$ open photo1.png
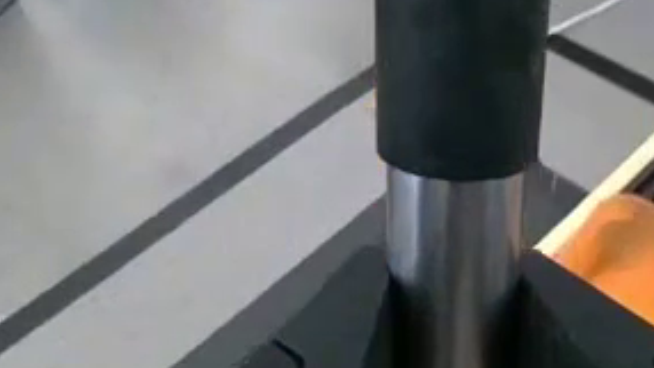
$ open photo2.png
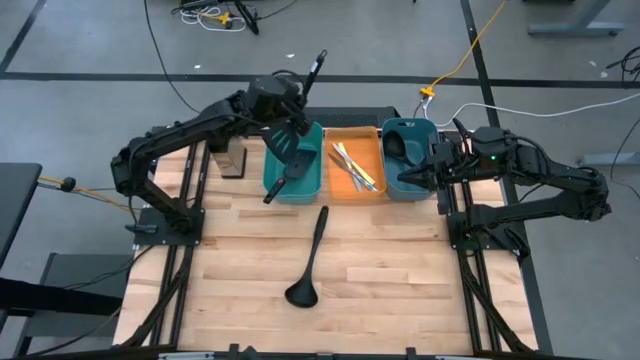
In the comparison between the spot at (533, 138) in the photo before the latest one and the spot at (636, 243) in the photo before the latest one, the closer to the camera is the spot at (533, 138) in the photo before the latest one.
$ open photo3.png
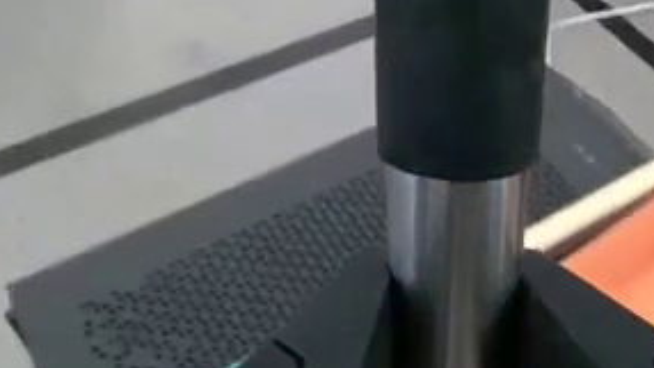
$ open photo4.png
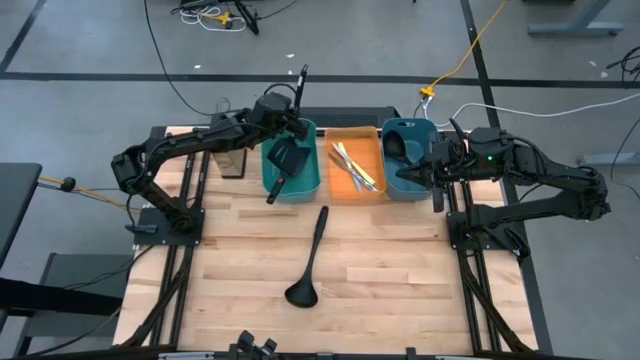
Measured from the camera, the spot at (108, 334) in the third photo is 1.7 ft away.
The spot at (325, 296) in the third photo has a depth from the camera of 0.3 ft.
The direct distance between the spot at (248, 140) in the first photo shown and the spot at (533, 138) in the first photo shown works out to 5.9 ft.
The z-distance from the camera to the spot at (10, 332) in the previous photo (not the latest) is 4.2 ft.
